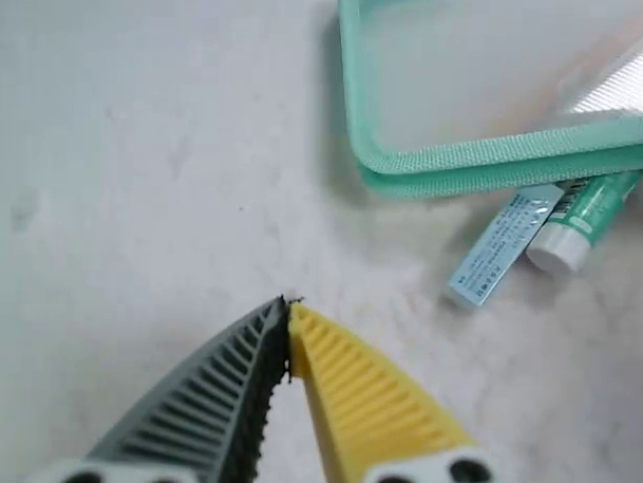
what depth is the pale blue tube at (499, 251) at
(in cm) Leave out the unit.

18.0

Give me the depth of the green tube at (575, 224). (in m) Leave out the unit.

0.176

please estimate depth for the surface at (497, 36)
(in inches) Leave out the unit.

9.2

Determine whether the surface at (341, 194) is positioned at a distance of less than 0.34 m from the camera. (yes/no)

Yes.

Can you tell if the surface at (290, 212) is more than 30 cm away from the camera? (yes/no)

No.

